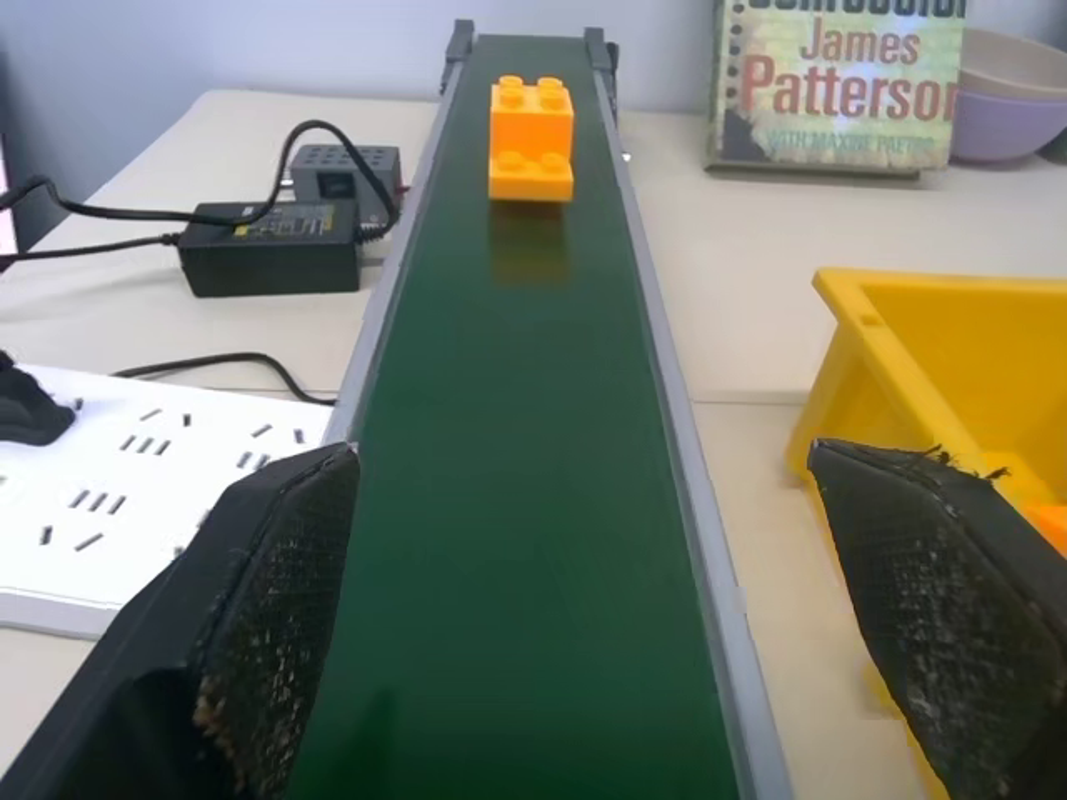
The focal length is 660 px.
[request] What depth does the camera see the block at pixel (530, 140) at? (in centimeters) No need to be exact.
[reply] 27 centimeters
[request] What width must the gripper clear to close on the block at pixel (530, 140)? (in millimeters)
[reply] 34 millimeters
